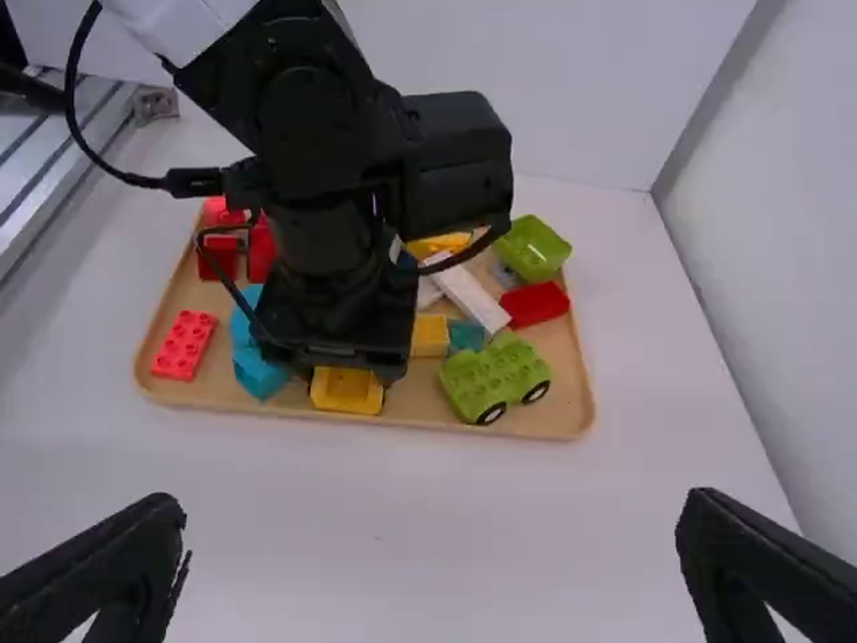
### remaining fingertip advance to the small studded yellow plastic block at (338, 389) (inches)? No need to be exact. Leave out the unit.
11

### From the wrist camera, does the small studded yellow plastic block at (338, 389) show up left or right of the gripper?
left

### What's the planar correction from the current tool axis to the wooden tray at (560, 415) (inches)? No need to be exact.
4 right, 8 down

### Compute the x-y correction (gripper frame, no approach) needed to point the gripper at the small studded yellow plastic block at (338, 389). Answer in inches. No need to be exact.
3 left, 6 down

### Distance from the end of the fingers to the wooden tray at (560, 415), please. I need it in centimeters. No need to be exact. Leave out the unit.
38

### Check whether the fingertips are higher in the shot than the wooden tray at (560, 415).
no

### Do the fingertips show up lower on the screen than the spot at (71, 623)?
no

